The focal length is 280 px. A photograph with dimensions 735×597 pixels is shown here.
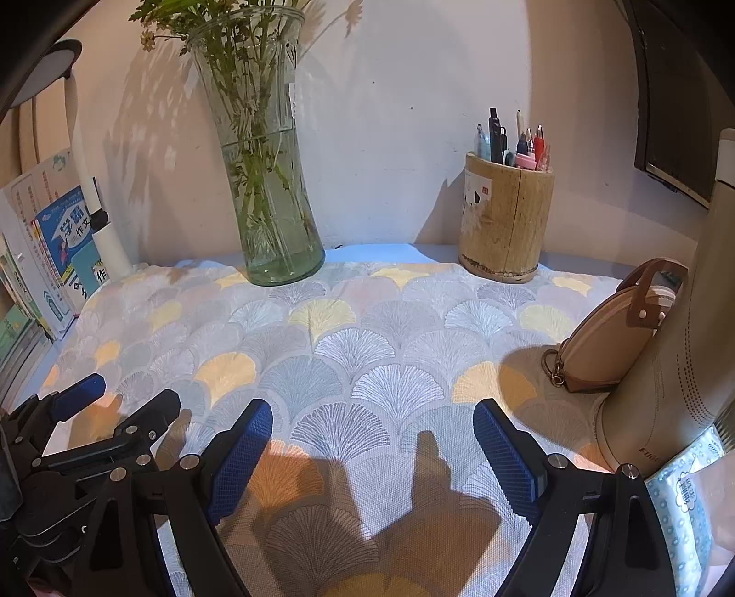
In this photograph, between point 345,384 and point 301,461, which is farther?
point 345,384

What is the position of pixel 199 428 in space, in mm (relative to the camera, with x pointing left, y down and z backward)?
(113, 70, -155)

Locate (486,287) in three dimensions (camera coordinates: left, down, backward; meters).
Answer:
(-0.106, -0.033, -0.240)

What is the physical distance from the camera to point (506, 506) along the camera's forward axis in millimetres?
109

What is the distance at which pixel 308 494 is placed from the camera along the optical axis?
12.6 cm

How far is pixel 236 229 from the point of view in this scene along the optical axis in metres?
0.34

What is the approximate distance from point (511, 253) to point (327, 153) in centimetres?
22.0

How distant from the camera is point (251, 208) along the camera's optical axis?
0.26 m

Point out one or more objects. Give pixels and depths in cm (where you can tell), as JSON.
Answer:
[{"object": "tan pouch", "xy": [611, 340], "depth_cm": 12.3}, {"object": "tall beige bottle", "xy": [680, 349]}, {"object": "bamboo pen holder", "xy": [505, 221], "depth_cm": 22.0}, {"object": "tissue pack", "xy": [685, 515]}]

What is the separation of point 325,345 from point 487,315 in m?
0.13

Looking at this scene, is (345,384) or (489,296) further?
(489,296)

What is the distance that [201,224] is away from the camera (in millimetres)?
340

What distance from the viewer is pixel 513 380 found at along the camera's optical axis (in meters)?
0.17

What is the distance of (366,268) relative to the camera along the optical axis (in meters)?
0.29

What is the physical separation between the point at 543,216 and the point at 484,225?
5.9 cm

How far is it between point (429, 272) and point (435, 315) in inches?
2.75

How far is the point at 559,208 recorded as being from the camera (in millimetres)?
275

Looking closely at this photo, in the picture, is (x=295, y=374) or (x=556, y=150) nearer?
(x=295, y=374)
